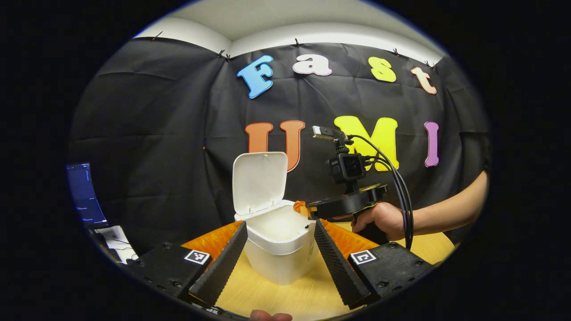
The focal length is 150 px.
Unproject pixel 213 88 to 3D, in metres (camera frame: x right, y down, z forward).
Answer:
(-0.486, -0.575, 0.750)

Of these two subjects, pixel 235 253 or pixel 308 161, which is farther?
pixel 308 161

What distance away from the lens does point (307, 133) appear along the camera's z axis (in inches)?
26.42

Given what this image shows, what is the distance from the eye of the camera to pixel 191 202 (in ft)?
2.225

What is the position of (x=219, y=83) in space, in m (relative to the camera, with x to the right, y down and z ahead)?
(-0.449, -0.618, 0.741)

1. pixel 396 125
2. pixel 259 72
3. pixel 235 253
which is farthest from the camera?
pixel 259 72

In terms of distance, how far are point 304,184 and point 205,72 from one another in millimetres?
1090

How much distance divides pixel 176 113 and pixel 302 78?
0.743 meters

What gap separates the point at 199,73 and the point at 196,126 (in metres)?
0.461

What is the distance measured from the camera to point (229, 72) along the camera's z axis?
0.736 m

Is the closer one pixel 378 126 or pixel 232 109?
pixel 378 126

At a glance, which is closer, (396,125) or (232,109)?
(396,125)

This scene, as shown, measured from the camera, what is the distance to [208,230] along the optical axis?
74.8 centimetres

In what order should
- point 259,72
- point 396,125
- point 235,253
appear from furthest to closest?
point 259,72, point 396,125, point 235,253

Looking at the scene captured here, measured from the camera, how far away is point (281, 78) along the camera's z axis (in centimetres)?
66.3

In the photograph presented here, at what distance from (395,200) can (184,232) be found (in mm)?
1221

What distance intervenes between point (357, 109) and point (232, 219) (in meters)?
1.015

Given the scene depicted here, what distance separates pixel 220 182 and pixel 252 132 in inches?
15.64

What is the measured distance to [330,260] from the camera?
0.084m

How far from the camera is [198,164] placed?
746 millimetres

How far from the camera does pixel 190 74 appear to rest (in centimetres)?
60.4

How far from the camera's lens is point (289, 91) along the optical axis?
26.07 inches

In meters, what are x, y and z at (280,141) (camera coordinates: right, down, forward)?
(-0.028, -0.129, 0.705)
